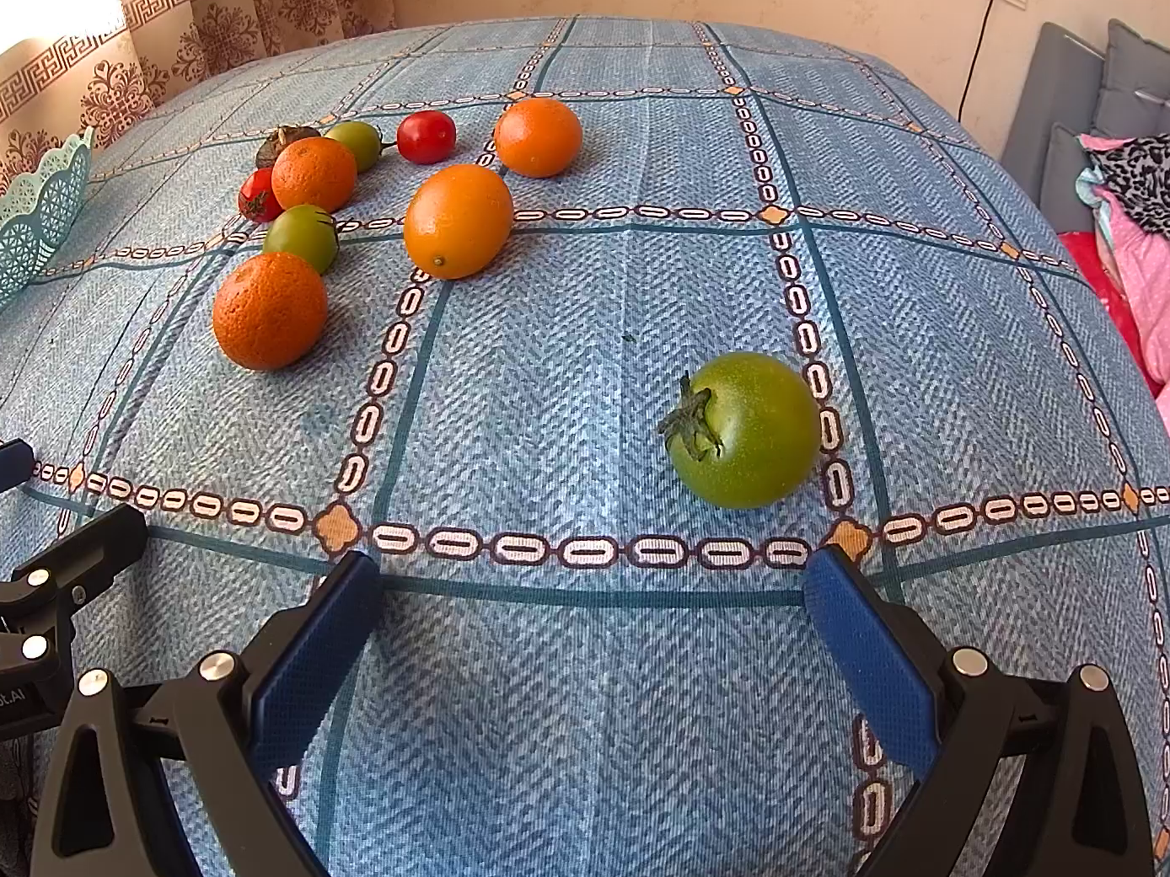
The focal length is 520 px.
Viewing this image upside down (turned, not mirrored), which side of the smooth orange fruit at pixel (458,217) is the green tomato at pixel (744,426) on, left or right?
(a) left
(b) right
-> (a) left
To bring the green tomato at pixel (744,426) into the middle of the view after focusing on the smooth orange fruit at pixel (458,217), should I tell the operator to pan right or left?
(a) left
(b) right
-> (b) right
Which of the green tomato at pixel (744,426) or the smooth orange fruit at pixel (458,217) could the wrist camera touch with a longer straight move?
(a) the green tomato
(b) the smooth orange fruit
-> (b) the smooth orange fruit
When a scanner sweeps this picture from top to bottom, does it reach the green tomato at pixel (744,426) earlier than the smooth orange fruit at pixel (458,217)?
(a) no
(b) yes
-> (a) no
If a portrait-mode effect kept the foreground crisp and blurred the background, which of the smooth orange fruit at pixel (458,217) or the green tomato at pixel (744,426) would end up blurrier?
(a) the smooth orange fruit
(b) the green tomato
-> (a) the smooth orange fruit
